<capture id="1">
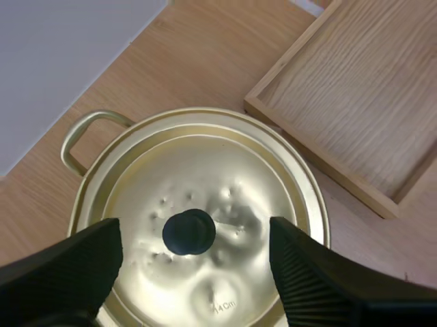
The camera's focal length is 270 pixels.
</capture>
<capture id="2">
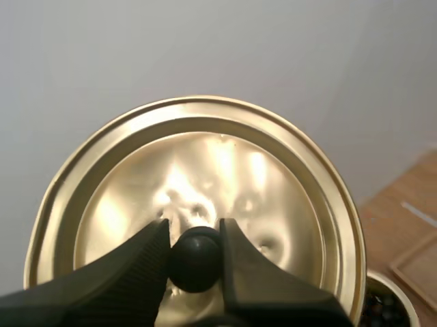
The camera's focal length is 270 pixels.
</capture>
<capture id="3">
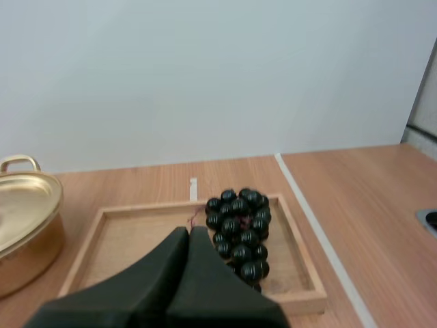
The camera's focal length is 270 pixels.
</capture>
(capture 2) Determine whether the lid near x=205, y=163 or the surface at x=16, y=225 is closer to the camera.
Should be the lid near x=205, y=163.
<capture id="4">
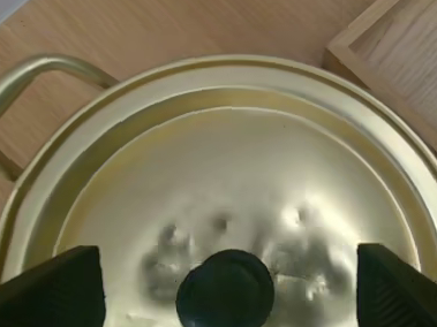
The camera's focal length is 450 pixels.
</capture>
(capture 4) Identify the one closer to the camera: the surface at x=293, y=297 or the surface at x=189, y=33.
The surface at x=293, y=297 is closer to the camera.
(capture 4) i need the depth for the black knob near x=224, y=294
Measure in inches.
About 5.2 inches.
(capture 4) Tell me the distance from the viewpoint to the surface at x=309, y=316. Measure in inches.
Depth: 5.8 inches.
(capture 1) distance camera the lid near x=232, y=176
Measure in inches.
7.1 inches, roughly.
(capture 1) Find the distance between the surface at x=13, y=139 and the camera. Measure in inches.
It's 11.2 inches away.
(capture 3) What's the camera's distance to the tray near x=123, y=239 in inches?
13.4 inches, roughly.
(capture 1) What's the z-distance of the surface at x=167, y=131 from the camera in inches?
Close to 7.4 inches.
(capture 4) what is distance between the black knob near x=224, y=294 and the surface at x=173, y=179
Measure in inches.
The distance is about 2.1 inches.
